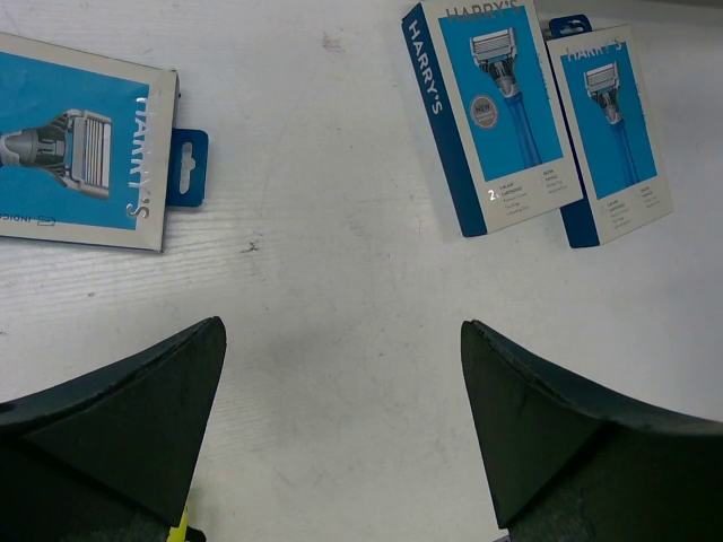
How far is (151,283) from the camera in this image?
11.70 inches

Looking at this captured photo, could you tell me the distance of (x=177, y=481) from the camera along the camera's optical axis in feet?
0.363

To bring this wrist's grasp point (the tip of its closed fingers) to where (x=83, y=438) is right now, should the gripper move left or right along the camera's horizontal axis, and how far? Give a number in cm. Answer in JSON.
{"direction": "left", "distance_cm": 4.1}

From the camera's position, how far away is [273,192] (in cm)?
32.9

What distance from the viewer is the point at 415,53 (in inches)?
14.33

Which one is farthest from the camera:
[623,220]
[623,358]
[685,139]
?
[685,139]

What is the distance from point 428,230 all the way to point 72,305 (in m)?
0.266

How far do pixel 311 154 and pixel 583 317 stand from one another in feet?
1.022

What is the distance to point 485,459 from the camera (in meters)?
0.124

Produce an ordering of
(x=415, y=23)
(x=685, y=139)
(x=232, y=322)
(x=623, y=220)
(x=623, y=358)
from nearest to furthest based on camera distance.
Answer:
(x=232, y=322)
(x=415, y=23)
(x=623, y=220)
(x=623, y=358)
(x=685, y=139)

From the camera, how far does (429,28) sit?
34.1 cm

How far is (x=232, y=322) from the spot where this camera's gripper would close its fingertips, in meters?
0.189

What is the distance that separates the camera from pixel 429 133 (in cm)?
37.8

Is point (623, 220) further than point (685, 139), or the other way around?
point (685, 139)

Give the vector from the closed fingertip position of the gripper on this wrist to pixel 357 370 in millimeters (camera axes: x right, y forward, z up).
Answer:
(4, 202, -58)

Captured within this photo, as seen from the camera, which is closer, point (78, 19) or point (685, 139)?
point (78, 19)

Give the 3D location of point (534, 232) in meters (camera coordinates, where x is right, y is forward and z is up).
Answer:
(0.167, 0.420, 0.042)

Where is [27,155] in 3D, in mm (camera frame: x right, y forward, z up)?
(-185, 245, 67)

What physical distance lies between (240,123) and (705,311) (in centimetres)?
55.0

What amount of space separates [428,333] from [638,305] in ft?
0.855

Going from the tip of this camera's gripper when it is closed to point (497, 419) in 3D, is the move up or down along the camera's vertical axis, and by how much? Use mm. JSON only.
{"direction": "down", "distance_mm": 19}

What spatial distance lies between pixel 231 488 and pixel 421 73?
35.2 cm

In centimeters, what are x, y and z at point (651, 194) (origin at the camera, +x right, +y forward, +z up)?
(28.7, 43.2, 8.0)

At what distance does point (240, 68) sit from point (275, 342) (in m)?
0.201

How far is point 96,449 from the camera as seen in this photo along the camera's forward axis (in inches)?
2.99

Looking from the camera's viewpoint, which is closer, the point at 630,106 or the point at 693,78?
the point at 630,106

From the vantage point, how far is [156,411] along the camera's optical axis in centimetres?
9.8
